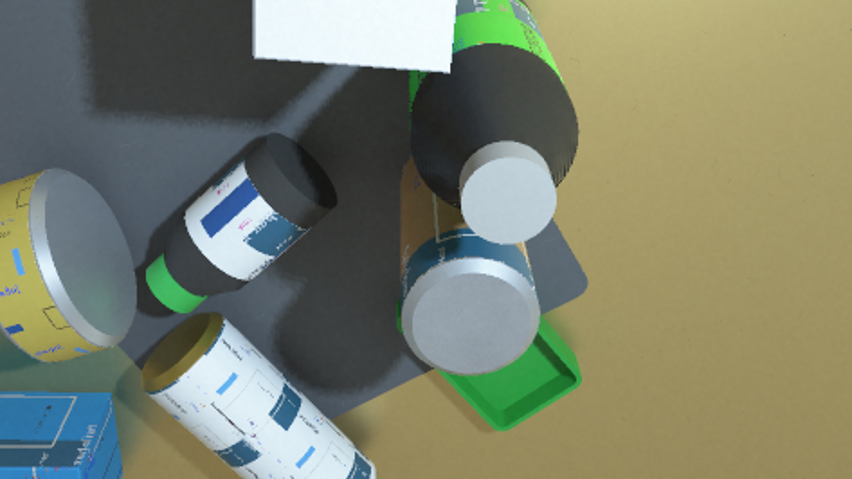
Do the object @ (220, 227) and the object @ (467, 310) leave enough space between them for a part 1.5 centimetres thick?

yes

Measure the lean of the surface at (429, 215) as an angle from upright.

0°

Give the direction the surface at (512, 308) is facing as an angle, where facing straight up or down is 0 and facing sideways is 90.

0°

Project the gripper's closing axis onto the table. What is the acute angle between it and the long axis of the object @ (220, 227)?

41°

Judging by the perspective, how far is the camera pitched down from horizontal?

62°

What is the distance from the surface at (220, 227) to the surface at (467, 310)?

14.1 centimetres

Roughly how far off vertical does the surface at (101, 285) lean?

0°

